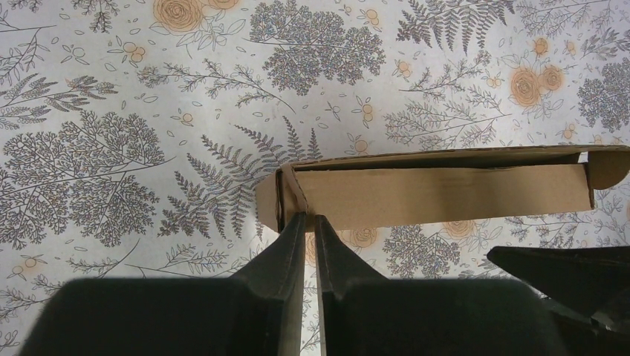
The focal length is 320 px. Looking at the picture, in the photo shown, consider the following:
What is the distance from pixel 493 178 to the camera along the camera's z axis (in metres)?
0.182

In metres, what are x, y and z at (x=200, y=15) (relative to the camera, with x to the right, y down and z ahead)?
(-0.100, -0.143, 0.274)

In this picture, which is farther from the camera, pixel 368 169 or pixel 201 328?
pixel 368 169

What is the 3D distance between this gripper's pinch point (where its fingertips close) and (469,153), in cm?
9.7

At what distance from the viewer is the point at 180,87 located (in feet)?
0.876

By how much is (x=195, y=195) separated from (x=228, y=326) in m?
0.245

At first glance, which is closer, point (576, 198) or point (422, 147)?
point (576, 198)

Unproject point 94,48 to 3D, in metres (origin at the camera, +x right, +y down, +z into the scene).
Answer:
(-0.177, -0.106, 0.252)

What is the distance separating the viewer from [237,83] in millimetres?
279

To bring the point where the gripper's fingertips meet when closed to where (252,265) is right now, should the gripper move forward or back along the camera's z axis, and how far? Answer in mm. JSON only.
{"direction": "back", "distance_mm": 61}

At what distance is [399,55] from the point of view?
1.048 ft

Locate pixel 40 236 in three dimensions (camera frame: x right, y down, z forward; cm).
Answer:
(-20.7, 4.2, 23.7)

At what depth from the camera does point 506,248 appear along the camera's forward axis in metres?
0.185

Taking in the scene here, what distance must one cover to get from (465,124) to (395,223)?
0.723 feet

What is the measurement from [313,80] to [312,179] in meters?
0.170

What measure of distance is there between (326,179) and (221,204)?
0.474ft

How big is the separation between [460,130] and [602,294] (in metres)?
0.215

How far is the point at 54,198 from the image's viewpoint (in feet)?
0.789

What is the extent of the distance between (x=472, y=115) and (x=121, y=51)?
337 millimetres

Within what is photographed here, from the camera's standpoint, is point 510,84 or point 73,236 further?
point 510,84

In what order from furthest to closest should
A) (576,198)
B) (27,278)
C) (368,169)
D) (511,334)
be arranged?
(27,278)
(576,198)
(368,169)
(511,334)

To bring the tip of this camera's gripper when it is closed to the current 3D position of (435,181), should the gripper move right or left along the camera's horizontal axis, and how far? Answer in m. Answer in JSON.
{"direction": "right", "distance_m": 0.066}

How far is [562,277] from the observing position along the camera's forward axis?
161 millimetres

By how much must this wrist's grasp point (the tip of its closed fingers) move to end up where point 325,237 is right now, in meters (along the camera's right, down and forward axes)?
(0.005, 0.001, -0.037)

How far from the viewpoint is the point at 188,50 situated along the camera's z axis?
0.270 m

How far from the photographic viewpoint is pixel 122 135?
25.4 cm

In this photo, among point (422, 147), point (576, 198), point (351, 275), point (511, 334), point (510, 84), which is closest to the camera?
point (511, 334)
